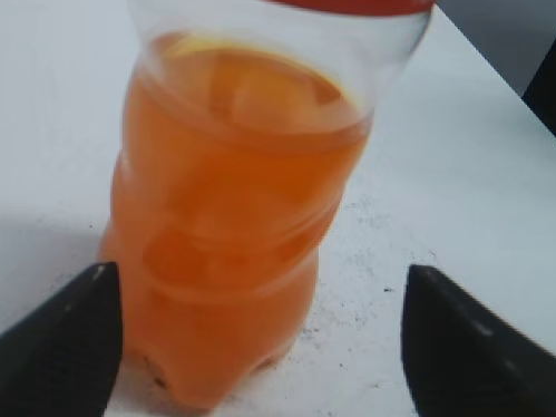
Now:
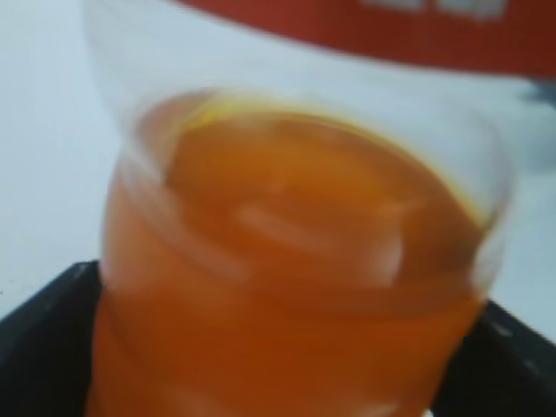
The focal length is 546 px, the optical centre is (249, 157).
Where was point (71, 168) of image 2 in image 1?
[108, 98]
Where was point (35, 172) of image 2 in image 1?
[80, 99]
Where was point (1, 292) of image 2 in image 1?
[66, 180]
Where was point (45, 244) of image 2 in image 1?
[94, 150]
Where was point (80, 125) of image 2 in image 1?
[112, 65]
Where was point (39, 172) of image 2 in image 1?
[83, 99]
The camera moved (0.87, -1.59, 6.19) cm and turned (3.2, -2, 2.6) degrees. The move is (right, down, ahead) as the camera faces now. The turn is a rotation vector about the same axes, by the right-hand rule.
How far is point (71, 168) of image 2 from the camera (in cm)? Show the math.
Same point in image 1: (108, 98)
Lens distortion: small
With the camera's turn undone = (108, 98) rotated by (-3.2, 2, -2.6) degrees = (127, 135)
Shift in x = 127 - 71 = 56 px
Pixels from centre = 127 - 249 = -122 px
Depth = (focal length · move right - pixels from centre · move ahead) / shift = (546 · 0.87 - (-122) · 6.19) / 56 = (475.02 - (-755.18)) / 56 = 1230.2 / 56 = 22.0 cm
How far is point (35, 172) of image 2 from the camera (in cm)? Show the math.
Same point in image 1: (80, 99)
Lens distortion: small
With the camera's turn undone = (80, 99) rotated by (-3.2, 2, -2.6) degrees = (100, 137)
Shift in x = 100 - 35 = 65 px
Pixels from centre = 100 - 249 = -149 px
Depth = (focal length · move right - pixels from centre · move ahead) / shift = (546 · 0.87 - (-149) · 6.19) / 65 = (475.02 - (-922.31)) / 65 = 1397.33 / 65 = 21.5 cm
